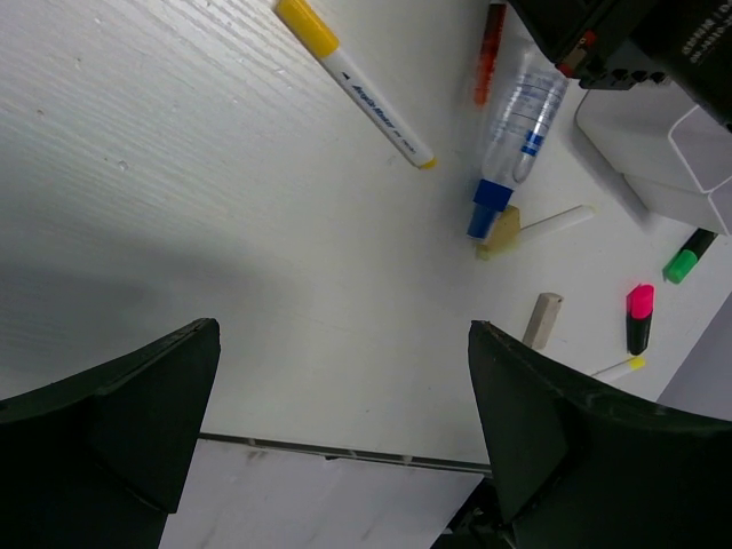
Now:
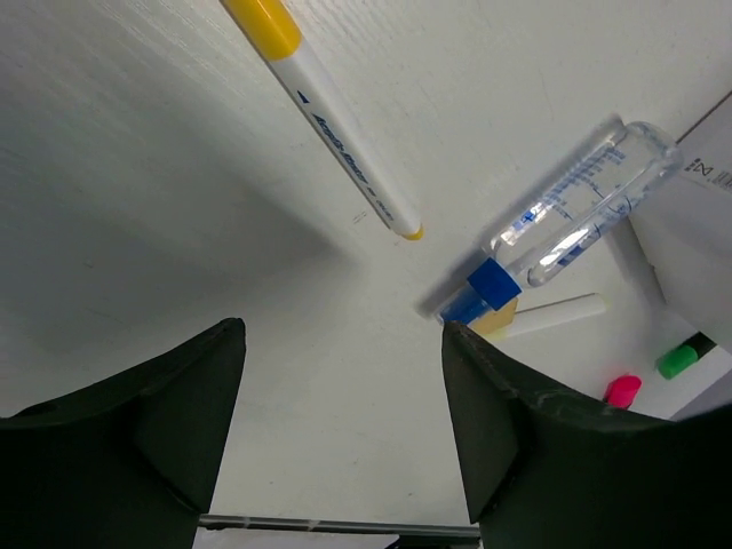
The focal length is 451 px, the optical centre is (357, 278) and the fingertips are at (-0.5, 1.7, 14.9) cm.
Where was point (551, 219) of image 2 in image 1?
[507, 136]
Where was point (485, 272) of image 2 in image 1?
[483, 191]
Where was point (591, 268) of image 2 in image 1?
[571, 182]
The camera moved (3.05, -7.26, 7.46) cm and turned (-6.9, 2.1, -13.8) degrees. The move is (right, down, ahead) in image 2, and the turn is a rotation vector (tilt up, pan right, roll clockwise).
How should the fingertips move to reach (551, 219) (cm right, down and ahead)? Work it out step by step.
In image 1: (507, 136)
Lens distortion: small
With the camera's turn undone = (507, 136) rotated by (6.9, -2.1, 13.8) degrees = (532, 116)
Parallax in y = 116 − 219 = -103 px
Pixels from centre = 116 − 278 = -162 px
Depth = (focal length × move down − pixels from centre × move ahead) ÷ parallax = (451 × (-7.26) − (-162) × 7.46) ÷ (-103) = (-3274.26 − (-1208.52)) ÷ (-103) = -2065.74 ÷ (-103) = 20.1 cm
Right of the camera = (x − centre x) × depth ÷ focal length = (551 − 357) × 20.1 ÷ 451 = 8.6 cm
Down from the camera = (y − centre y) × depth ÷ focal length = (219 − 278) × 20.1 ÷ 451 = -2.6 cm
Offset = (right, down, depth) − fingertips = (8.6, -2.6, 20.1) − (-0.5, 1.7, 14.9) = (9.1, -4.3, 5.2) cm
If I closed now, would that point be between the fingertips? no
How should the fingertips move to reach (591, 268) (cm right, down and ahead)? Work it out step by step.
In image 1: (571, 182)
Lens distortion: small
With the camera's turn undone = (571, 182) rotated by (6.9, -2.1, 13.8) degrees = (580, 179)
Parallax in y = 179 − 268 = -89 px
Pixels from centre = 179 − 278 = -99 px
Depth = (focal length × move down − pixels from centre × move ahead) ÷ parallax = (451 × (-7.26) − (-99) × 7.46) ÷ (-89) = (-3274.26 − (-738.54)) ÷ (-89) = -2535.72 ÷ (-89) = 28.5 cm
Right of the camera ≈ 15.0 cm
Down from the camera ≈ -0.7 cm
Offset = (right, down, depth) − fingertips = (15.0, -0.7, 28.5) − (-0.5, 1.7, 14.9) = (15.5, -2.4, 13.6) cm
If I closed now, would that point be between the fingertips? no
